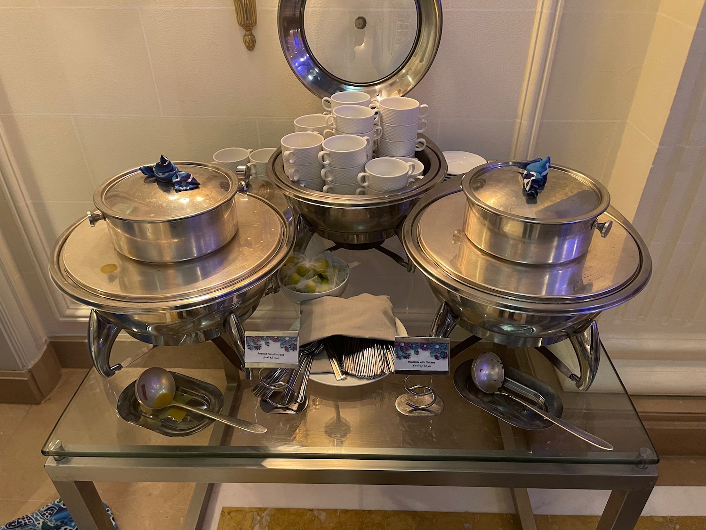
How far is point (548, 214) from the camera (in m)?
0.75
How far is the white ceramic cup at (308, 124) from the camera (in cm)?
106.7
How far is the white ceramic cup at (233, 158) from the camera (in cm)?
117.4
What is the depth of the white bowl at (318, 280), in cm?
99.1
